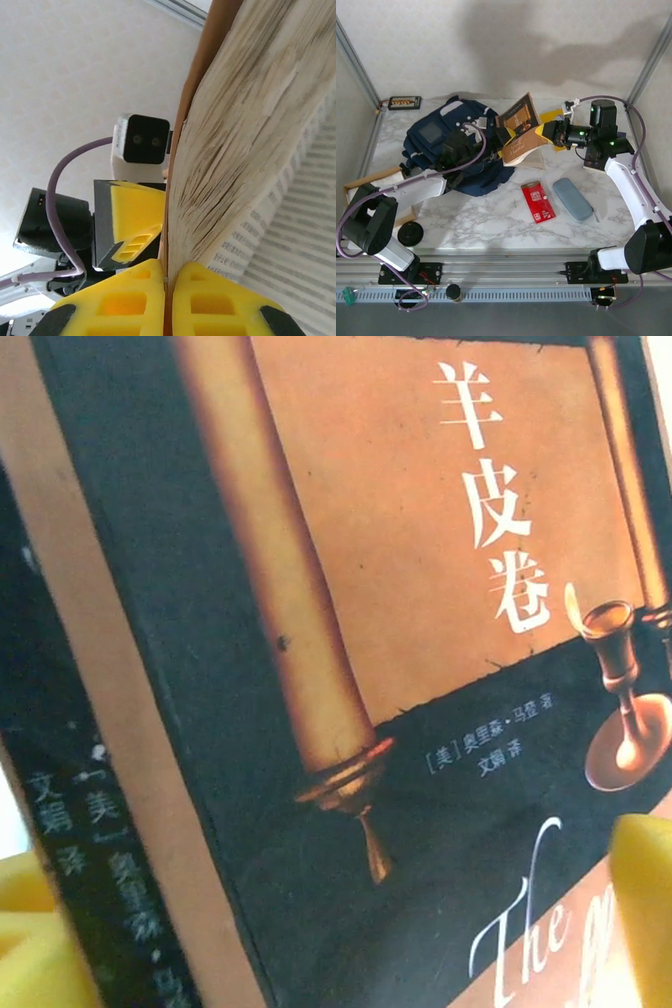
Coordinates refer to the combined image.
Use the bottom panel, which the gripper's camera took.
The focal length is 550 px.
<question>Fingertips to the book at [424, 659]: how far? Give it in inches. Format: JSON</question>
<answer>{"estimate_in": 1.3}</answer>
